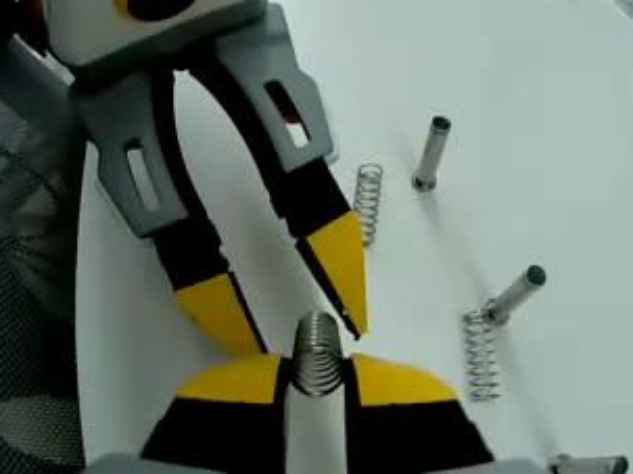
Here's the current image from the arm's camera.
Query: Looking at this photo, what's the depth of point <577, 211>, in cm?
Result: 26.7
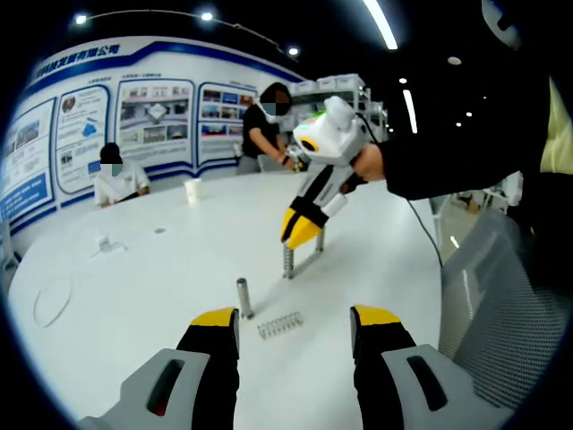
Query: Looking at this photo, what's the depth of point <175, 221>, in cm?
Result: 47.5
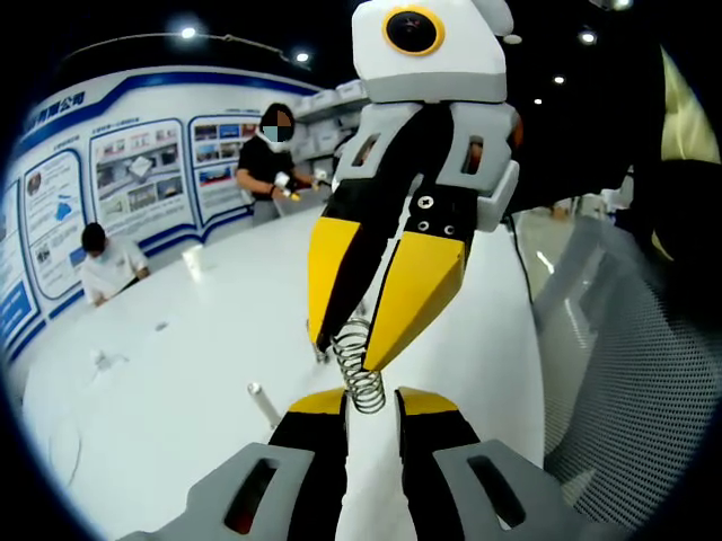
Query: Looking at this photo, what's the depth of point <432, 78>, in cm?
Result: 8.0
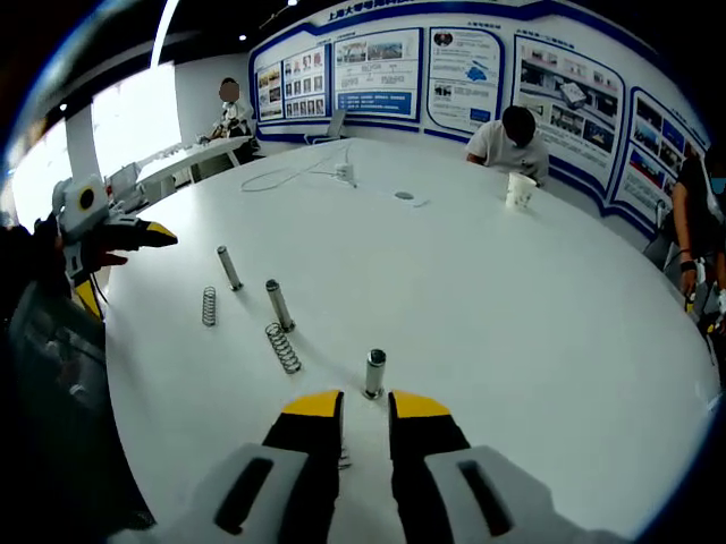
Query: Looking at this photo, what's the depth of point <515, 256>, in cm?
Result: 32.5
